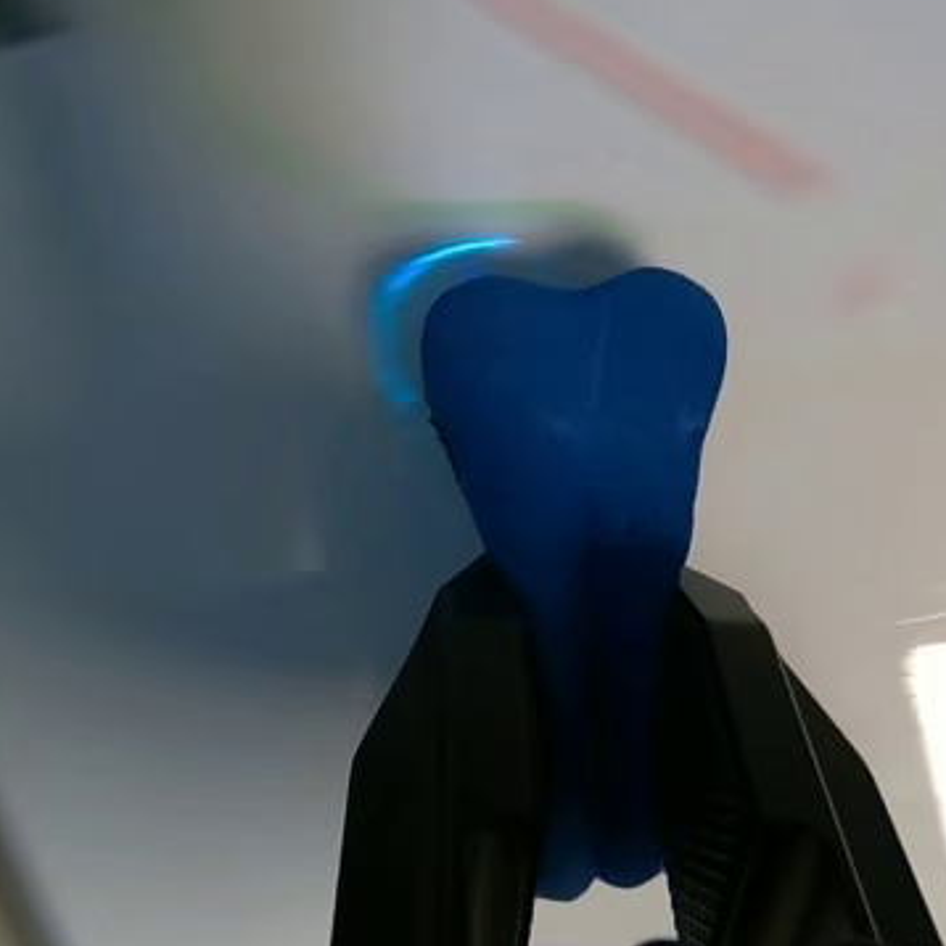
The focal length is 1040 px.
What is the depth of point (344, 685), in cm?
16.7
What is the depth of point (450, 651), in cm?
10.5
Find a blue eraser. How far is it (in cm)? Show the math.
Pixel: (569, 397)
Edge pixels: (571, 288), (593, 877)
Span in pixels = sqrt((593 - 571)^2 + (877 - 288)^2) = 589 px
Actual span ≈ 7.1 cm
Distance from the camera = focal length * actual span / span in pixels = 1040 * 7.1 / 589 = 12.5 cm
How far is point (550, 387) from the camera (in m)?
0.12
